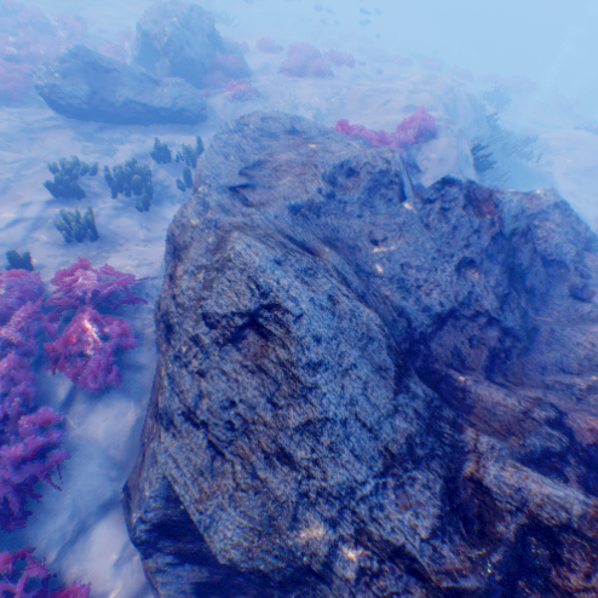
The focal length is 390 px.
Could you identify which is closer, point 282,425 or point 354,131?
point 282,425

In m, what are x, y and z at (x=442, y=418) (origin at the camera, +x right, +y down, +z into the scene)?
(1.61, 1.33, 4.29)

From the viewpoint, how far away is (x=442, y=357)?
547 cm

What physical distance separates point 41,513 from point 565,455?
677cm

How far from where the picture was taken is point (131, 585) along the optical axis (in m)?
5.16

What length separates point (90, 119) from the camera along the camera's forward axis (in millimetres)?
12771

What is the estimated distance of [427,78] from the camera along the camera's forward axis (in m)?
18.6

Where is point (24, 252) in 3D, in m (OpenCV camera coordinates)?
(-6.02, -1.03, 8.75)

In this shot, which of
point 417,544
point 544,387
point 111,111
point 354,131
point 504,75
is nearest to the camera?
point 417,544

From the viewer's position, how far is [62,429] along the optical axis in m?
6.01

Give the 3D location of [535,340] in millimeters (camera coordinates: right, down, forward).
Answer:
(3794, 664, 6070)

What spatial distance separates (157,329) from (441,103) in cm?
1678

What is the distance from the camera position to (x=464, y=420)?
14.4 feet

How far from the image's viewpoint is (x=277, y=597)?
4.03m

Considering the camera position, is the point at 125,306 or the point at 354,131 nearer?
the point at 125,306

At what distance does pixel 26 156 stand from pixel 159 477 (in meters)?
10.3

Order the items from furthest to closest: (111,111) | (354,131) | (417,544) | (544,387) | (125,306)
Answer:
(111,111) > (354,131) > (125,306) > (544,387) > (417,544)

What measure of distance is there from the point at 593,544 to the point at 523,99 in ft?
123

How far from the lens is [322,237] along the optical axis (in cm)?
599

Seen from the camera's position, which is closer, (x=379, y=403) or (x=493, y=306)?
(x=379, y=403)

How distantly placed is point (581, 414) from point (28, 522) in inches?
291

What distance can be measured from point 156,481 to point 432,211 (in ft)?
18.4

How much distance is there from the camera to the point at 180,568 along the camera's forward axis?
4918 millimetres
